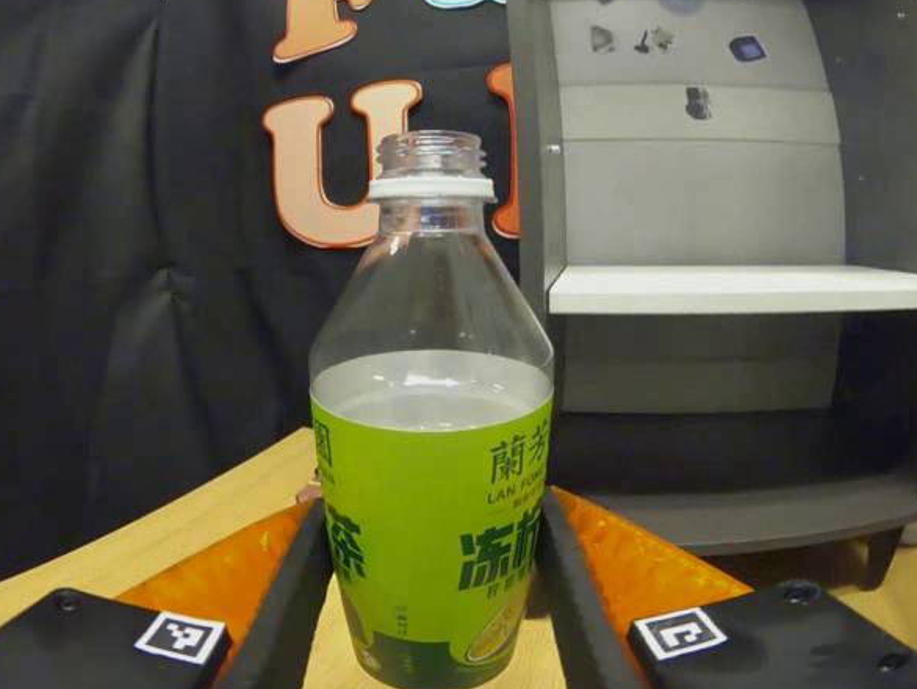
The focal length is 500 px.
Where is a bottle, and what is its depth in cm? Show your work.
Position in the image: (429, 356)
Edges: (312, 416), (551, 406)
Apparent size = √((551 − 312)² + (416 − 406)²) = 239 px
Physical size ≈ 5.5 cm
Distance = focal length × physical size / apparent size = 500 × 5.5 / 239 = 11.5 cm
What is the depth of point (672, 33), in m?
0.51
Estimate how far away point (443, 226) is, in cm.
11.7
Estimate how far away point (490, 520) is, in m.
0.10
